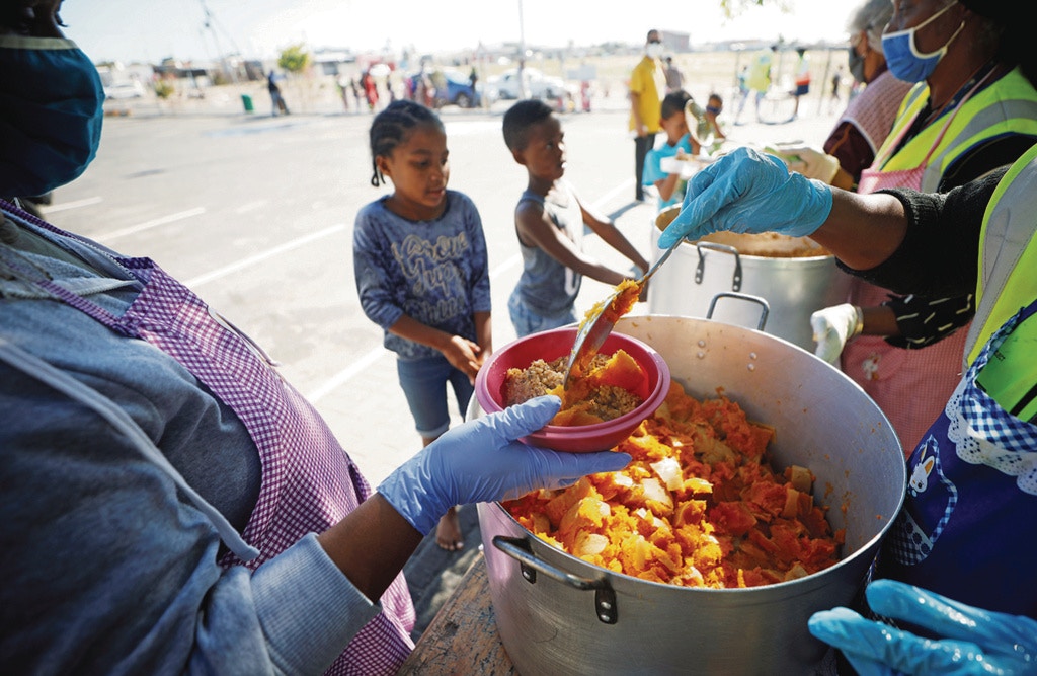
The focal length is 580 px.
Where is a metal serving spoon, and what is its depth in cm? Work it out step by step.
Pixel: (606, 320)
Opposite edges: (562, 385), (677, 240)
Apparent size = sqrt((677 - 562)^2 + (385 - 240)^2) = 185 px
Physical size: about 16.2 cm
Depth = focal length * physical size / apparent size = 580 * 16.2 / 185 = 50.8 cm
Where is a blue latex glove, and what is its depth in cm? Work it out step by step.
Pixel: (488, 465)
Opposite edges: (381, 493), (628, 455)
Apparent size = sqrt((628 - 381)^2 + (493 - 455)^2) = 250 px
Physical size: about 17.8 cm
Depth = focal length * physical size / apparent size = 580 * 17.8 / 250 = 41.3 cm
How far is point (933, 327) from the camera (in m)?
0.63
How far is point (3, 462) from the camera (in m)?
0.26
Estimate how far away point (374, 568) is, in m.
0.36
